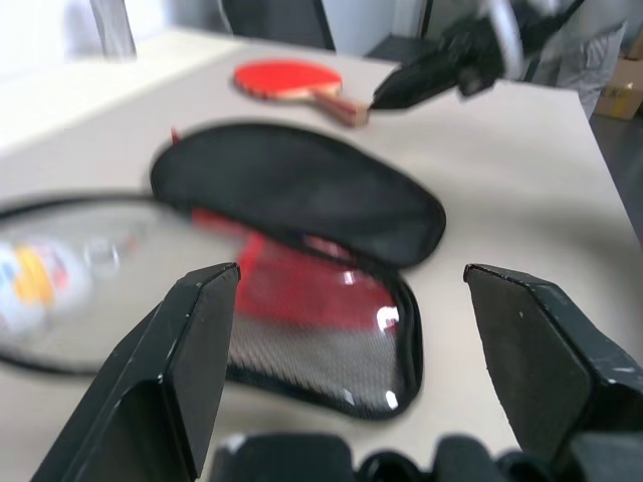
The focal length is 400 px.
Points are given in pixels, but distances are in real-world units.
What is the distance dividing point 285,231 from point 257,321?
0.270 ft

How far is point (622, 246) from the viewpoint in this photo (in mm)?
330

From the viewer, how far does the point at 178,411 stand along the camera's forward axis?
62 mm

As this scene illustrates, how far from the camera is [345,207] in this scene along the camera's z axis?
13.39 inches

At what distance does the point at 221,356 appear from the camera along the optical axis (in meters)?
0.08

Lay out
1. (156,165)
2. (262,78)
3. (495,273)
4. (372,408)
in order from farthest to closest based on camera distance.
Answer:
(262,78)
(156,165)
(372,408)
(495,273)

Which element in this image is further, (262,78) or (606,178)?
(262,78)

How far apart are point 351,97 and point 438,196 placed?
0.26 m

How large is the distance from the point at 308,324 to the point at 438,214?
164mm

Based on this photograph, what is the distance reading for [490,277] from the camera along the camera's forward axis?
91mm

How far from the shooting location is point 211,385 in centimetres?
7.6

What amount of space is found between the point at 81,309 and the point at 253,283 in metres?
0.11

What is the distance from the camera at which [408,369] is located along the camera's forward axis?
22.3 centimetres

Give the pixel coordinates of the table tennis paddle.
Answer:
(292,81)

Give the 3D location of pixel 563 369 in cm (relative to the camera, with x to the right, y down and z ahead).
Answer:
(4.0, 2.0, 6.4)

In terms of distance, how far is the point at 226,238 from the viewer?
0.30 m

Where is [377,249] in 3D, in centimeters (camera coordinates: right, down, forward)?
(4.2, 0.3, 29.7)

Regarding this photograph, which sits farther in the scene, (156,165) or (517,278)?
(156,165)
